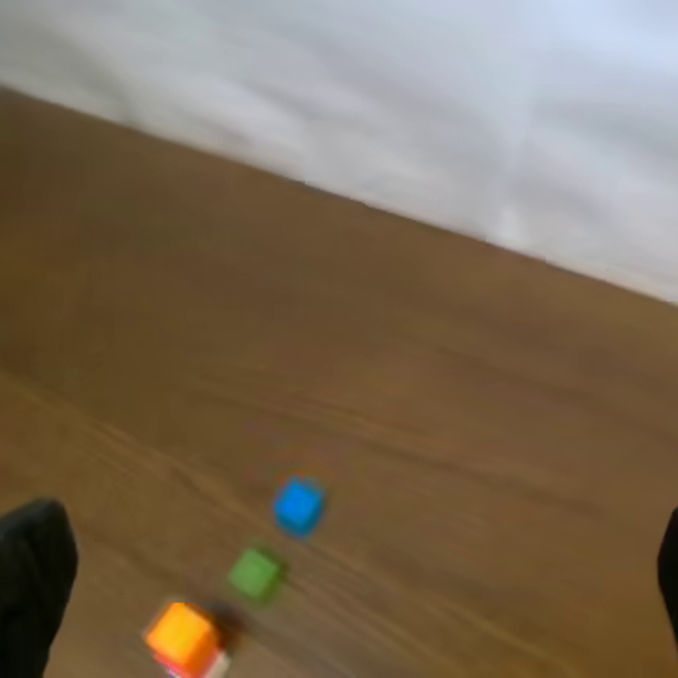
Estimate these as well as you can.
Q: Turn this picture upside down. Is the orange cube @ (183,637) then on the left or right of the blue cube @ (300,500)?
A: Right.
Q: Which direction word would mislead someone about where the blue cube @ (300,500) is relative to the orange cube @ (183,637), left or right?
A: Left.
